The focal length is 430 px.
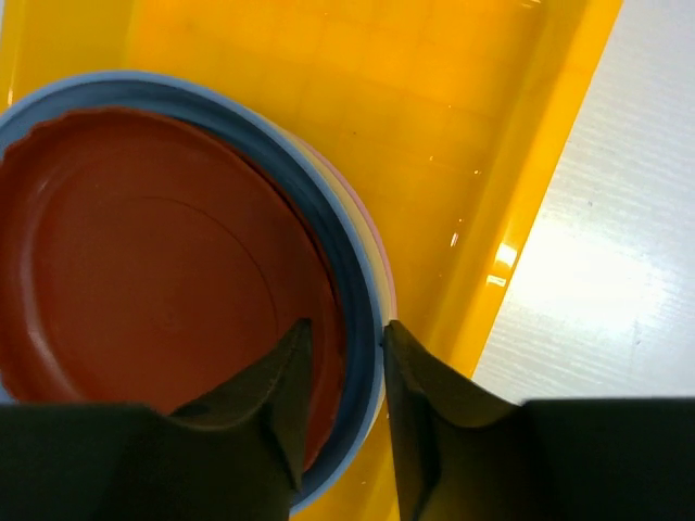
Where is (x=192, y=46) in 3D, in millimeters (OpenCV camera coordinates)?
(-90, -122, 234)

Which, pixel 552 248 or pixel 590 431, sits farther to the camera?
pixel 552 248

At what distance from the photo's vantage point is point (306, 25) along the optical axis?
224 millimetres

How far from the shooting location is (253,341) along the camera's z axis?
0.556ft

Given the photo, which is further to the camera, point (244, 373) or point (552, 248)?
point (552, 248)

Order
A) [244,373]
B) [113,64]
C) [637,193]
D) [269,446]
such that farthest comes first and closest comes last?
1. [113,64]
2. [637,193]
3. [244,373]
4. [269,446]

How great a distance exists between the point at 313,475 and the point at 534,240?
6.16 inches

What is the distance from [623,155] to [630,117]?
0.018m

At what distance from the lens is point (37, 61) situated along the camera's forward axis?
19.7 cm

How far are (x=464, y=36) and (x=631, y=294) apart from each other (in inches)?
6.20

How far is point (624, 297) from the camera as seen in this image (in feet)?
0.719

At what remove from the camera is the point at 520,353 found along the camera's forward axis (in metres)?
0.232

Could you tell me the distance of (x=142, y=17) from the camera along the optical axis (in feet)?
0.776

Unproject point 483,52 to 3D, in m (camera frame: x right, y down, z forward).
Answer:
(0.064, -0.107, 0.213)

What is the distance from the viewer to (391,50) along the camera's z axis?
0.219 meters

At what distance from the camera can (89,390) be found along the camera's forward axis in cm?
19.3

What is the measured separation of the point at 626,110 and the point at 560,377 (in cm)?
14.0

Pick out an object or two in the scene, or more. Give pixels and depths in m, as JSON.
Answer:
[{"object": "dark red round plate", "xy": [164, 272], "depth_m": 0.172}]
